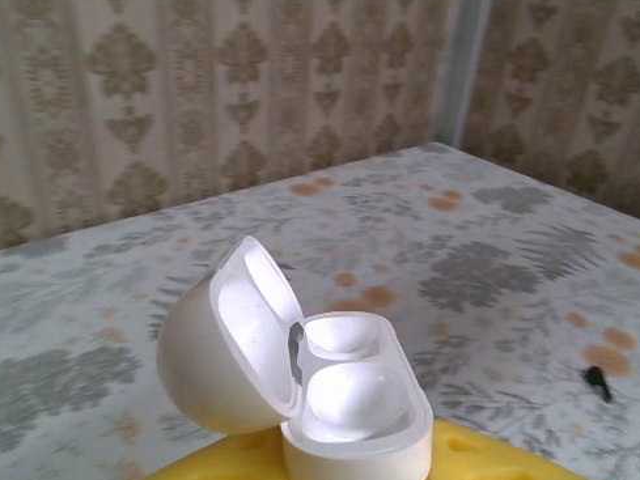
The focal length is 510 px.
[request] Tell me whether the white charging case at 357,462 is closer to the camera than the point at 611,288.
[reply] Yes
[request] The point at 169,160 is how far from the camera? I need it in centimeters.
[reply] Roughly 58.9 cm from the viewpoint.
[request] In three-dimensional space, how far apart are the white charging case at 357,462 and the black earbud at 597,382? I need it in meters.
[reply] About 0.389 m apart.
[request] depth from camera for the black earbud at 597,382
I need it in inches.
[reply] Somewhere near 15.0 in.
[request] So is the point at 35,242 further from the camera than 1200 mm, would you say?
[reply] No
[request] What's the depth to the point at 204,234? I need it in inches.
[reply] 21.7 in, roughly.
